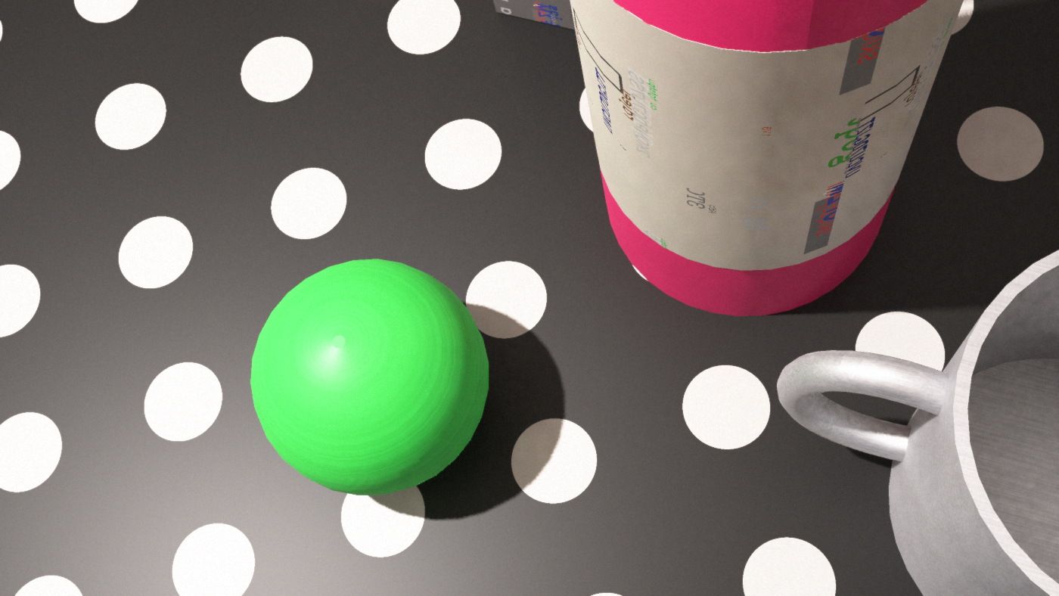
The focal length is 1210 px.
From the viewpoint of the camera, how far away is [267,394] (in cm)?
32.1

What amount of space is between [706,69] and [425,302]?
0.117m

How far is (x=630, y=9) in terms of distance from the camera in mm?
230

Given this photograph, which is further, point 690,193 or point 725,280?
point 725,280

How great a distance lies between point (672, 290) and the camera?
368 mm

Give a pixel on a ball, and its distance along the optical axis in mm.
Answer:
(370, 377), 310 mm

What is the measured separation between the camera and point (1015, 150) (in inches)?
14.78

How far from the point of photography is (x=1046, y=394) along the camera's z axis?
0.346m

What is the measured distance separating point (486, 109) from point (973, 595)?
0.215 meters

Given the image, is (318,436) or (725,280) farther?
(725,280)

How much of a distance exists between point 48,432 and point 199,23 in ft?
0.501

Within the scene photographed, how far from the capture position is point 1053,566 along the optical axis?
33.0 centimetres

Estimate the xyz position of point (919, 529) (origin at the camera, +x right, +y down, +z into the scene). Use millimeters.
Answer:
(99, 59, 308)

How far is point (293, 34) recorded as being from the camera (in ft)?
1.394

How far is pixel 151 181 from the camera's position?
1.354ft

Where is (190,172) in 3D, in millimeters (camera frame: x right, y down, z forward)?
(-116, -43, 412)

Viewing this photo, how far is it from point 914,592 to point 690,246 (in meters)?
0.116

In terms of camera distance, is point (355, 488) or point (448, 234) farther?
point (448, 234)
